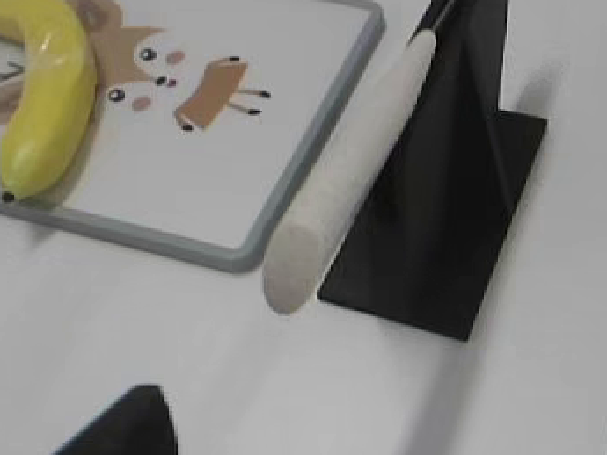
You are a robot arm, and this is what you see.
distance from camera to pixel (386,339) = 16.1 in.
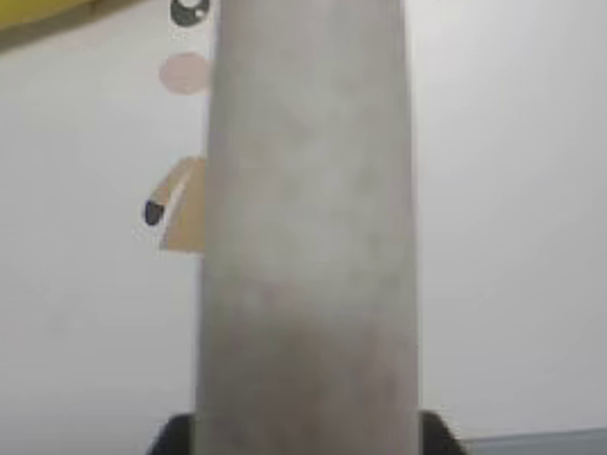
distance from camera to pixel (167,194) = 11.2 in.
